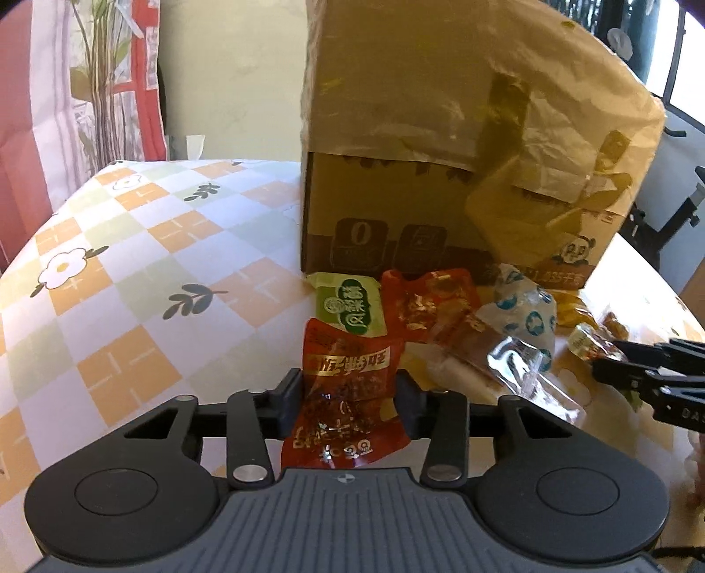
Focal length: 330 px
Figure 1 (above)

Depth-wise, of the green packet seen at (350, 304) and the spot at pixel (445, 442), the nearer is the spot at pixel (445, 442).
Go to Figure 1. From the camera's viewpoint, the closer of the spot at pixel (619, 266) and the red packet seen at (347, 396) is the red packet seen at (347, 396).
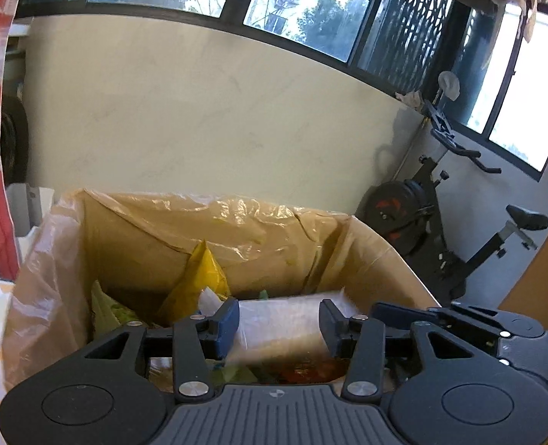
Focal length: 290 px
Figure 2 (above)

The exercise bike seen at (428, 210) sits 1396 mm from the camera.
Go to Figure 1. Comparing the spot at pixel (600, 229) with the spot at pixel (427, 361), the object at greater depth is the spot at pixel (600, 229).
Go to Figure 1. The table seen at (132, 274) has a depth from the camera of 219 mm.
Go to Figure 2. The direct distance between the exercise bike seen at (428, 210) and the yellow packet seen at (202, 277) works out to 1461 mm.
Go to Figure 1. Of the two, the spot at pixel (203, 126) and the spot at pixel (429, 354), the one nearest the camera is the spot at pixel (429, 354).
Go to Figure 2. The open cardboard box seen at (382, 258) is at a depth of 271 mm.
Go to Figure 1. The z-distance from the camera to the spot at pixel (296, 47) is 1008 mm.
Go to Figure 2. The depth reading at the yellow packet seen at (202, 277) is 257 mm.
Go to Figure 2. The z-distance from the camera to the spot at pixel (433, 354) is 68 mm.
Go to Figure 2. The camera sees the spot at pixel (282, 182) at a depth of 1590 mm.
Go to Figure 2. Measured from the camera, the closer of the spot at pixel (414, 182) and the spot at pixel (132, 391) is the spot at pixel (132, 391).
